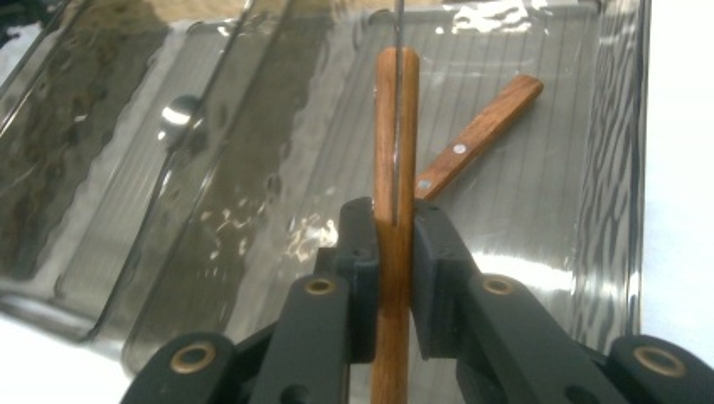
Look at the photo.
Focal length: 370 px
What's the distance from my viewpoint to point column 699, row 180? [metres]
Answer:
0.174 metres
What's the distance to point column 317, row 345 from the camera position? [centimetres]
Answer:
5.5 centimetres
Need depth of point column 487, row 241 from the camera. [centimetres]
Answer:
18.7 centimetres
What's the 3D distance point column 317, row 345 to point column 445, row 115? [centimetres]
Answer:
19.6 centimetres
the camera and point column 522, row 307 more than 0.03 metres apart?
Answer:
yes
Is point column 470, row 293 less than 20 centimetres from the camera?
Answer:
yes
